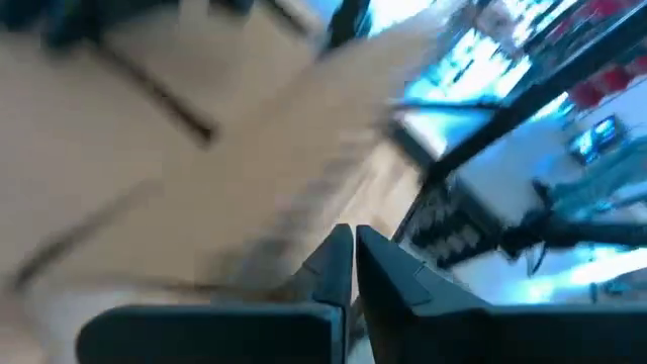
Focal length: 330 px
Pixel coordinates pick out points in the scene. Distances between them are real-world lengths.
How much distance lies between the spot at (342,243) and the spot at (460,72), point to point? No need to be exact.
I get 348 centimeters.
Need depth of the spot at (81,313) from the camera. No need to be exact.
32 centimeters, roughly.
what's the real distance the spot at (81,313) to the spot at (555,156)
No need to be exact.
~407 centimeters
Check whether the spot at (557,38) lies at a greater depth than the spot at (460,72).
No.
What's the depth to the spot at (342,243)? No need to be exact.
Somewhere near 9 centimeters.
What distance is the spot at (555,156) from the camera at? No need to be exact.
339 centimeters from the camera.
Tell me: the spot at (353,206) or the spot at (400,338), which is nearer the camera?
The closer one is the spot at (400,338).
